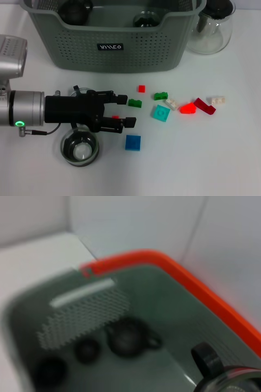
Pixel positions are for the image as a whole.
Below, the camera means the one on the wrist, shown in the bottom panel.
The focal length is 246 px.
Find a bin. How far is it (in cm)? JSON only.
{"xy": [82, 314], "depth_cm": 41.4}
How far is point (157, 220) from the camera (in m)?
0.413
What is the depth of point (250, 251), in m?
0.300
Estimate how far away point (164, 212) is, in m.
0.393
